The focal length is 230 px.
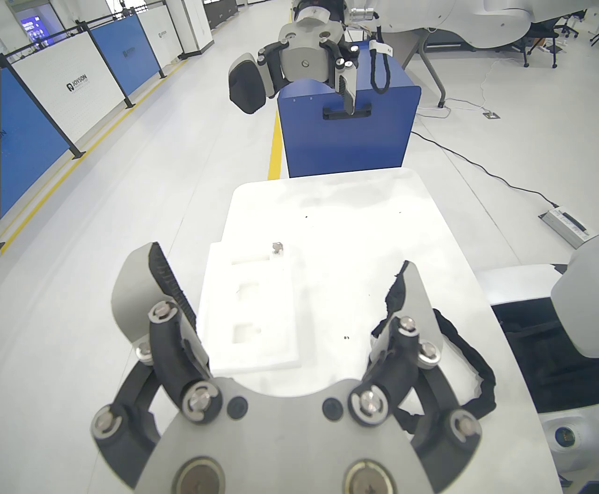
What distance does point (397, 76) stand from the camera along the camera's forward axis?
66.0cm

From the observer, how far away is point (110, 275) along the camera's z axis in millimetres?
1405

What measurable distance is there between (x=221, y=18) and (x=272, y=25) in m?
1.616

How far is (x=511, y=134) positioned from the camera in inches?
67.47

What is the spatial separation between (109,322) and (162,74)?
518.2 centimetres

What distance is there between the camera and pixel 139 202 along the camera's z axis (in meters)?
1.837

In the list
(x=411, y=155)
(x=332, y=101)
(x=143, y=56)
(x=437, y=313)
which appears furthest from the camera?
(x=143, y=56)

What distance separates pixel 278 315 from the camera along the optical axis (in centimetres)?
43.8

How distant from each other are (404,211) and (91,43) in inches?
179.54

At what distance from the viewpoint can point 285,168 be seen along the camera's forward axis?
6.087 ft

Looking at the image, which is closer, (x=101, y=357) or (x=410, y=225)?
(x=410, y=225)

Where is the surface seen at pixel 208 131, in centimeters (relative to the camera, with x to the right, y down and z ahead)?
(-86.4, -132.1, 243.3)

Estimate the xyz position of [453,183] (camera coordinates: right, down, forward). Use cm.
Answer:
(113.8, -46.4, 148.1)

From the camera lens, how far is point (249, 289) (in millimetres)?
491

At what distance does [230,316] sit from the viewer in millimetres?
451

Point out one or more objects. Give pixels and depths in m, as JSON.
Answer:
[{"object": "tray", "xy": [253, 304], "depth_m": 0.464}, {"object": "blue cabinet", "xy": [347, 121], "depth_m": 0.667}]

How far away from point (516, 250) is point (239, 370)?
1521 millimetres

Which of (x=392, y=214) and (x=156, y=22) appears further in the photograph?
(x=156, y=22)
